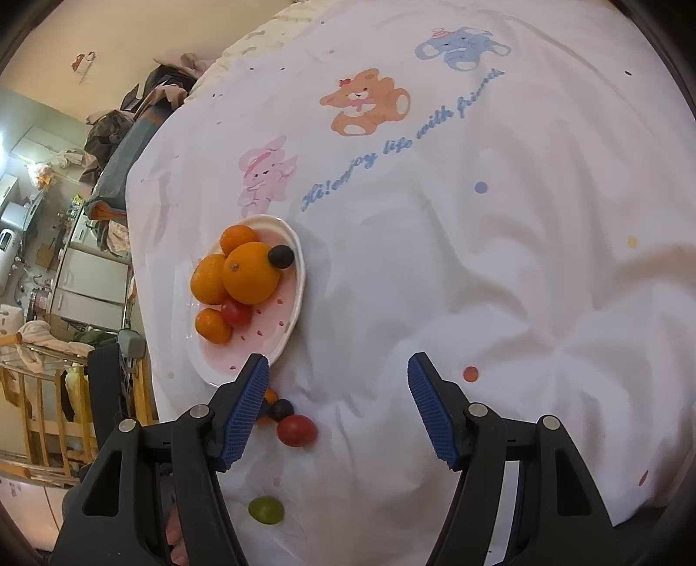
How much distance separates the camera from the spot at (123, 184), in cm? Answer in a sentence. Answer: Along the camera's viewing axis, the spot at (123, 184) is 44.3 cm out.
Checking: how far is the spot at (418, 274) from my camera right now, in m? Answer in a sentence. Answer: The camera sees the spot at (418, 274) at a depth of 0.192 m.
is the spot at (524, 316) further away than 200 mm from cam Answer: No.
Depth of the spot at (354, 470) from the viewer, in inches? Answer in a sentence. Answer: The camera is separated from the spot at (354, 470) by 6.5 in.
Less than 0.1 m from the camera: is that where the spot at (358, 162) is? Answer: No.
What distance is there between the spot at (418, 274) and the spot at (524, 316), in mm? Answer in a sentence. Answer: Measured in 3D, the distance from the spot at (418, 274) to the spot at (524, 316) is 84 mm.
